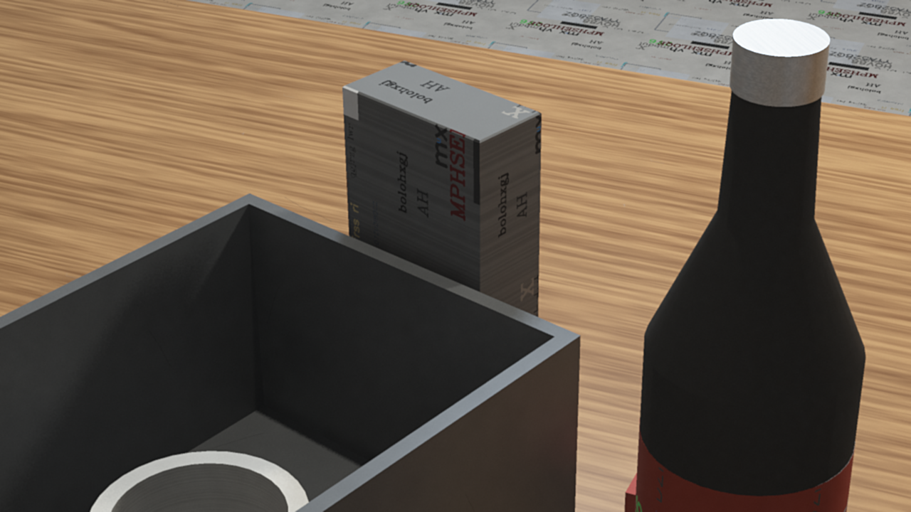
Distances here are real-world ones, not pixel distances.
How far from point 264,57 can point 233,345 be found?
46.7cm

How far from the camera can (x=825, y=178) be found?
3.687 feet

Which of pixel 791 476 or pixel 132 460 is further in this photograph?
pixel 132 460

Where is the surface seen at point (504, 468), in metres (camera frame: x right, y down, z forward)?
(0.020, 0.088, 0.731)

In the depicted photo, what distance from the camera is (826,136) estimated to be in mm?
1176

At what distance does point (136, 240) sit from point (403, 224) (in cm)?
30.6

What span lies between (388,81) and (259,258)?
11.7 centimetres

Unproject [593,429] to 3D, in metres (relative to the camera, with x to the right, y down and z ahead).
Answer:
(0.069, 0.087, 0.890)

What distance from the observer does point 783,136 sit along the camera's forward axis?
0.558 metres

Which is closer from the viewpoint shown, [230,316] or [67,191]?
[230,316]

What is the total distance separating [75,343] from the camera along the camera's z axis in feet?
2.589

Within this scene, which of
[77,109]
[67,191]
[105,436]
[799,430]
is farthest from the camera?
[77,109]

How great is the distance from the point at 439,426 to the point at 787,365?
6.31 inches

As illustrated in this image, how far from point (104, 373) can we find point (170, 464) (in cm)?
5.8

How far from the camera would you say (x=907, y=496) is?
33.11 inches

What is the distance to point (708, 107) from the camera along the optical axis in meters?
1.218

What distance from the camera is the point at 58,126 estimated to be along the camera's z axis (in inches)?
47.28

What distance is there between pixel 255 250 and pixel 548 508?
0.651ft

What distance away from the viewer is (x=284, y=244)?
2.761ft

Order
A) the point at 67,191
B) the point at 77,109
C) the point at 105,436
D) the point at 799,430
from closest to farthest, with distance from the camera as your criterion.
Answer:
the point at 799,430, the point at 105,436, the point at 67,191, the point at 77,109

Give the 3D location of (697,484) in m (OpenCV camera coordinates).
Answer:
(0.083, 0.078, 0.605)

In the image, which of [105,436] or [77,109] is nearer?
[105,436]

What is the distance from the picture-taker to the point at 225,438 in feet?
2.891
